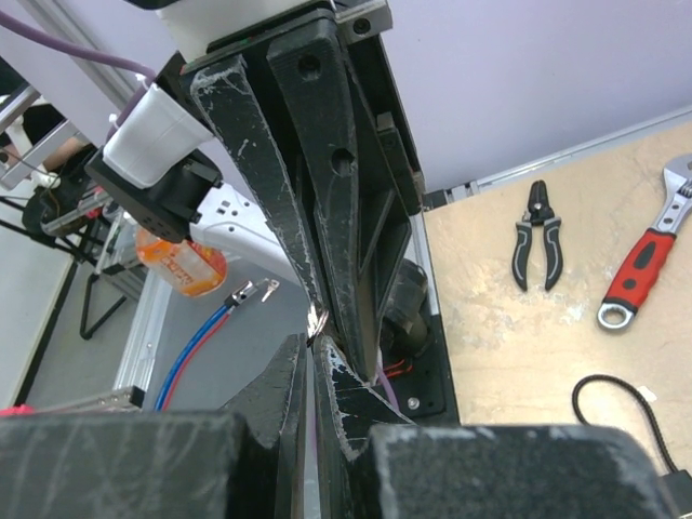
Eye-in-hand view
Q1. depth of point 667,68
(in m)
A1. 0.646 m

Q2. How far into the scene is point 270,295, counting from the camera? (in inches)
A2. 30.1 in

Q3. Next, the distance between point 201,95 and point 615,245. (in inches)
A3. 21.7 in

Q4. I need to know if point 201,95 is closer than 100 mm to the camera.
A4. No

